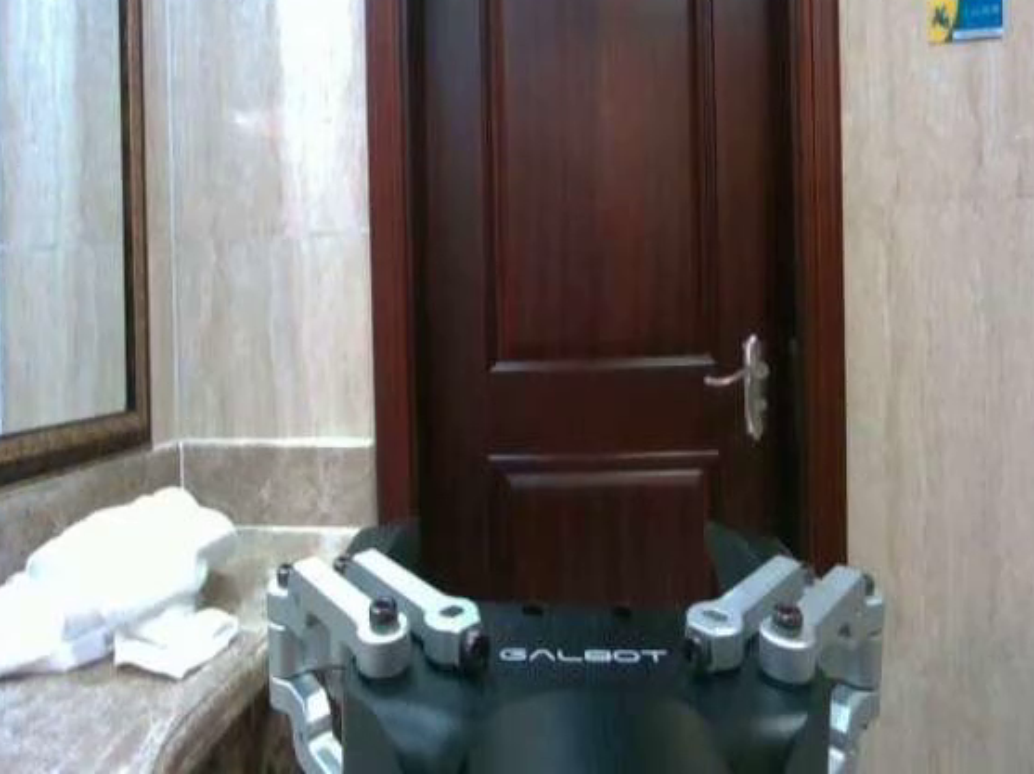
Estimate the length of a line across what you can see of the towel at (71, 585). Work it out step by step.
Actual span ≈ 14.8 cm
Edge pixels: (52, 539), (103, 657)
Span in the image = sqrt((103 - 52)^2 + (657 - 539)^2) = 129 px
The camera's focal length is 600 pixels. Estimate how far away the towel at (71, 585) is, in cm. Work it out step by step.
Distance = focal length * actual span / span in the image = 600 * 14.8 / 129 = 68.8 cm
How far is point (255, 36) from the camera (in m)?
1.145
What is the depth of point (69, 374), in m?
1.139
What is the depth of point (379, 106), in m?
1.083
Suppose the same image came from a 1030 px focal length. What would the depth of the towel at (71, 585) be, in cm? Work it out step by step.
Distance = focal length * actual span / span in the image = 1030 * 14.8 / 129 = 118.2 cm
